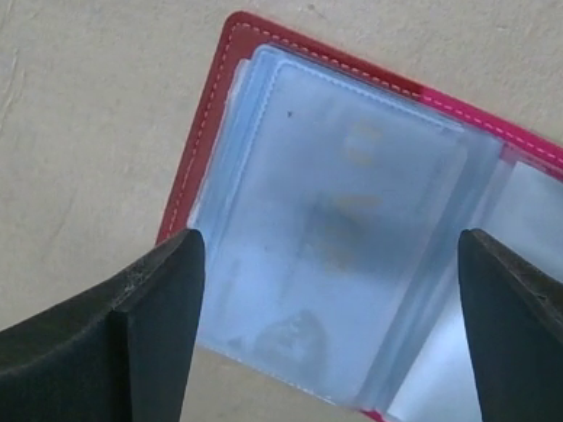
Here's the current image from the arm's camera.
Operator: Which one is more distant from the lens: point <128, 235> or point <446, 89>?
Robot: Point <128, 235>
Operator: How far is point <311, 184> beyond point <103, 287> as seen from the camera?
Robot: 2.9 inches
Operator: depth from camera for point <76, 277>
Robot: 8.9 inches
Operator: Now find how far point <103, 287> is from point <311, 184>.
Robot: 3.3 inches
Operator: depth of point <398, 379>
Robot: 7.6 inches
Operator: In this picture, how far from the camera is point <417, 150>?
Robot: 6.7 inches
